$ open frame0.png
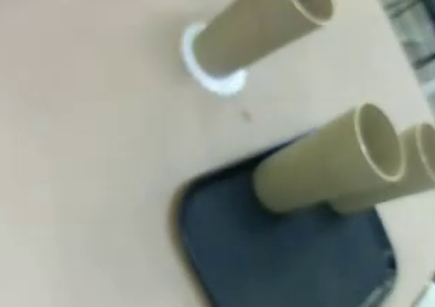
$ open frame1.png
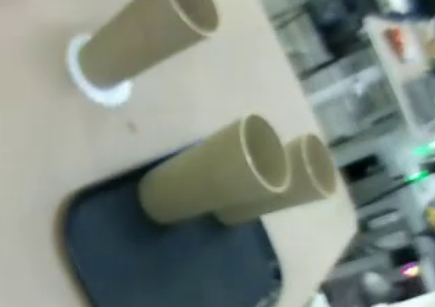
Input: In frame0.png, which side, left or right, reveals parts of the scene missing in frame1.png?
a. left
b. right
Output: a
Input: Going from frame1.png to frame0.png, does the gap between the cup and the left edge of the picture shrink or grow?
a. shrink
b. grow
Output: b
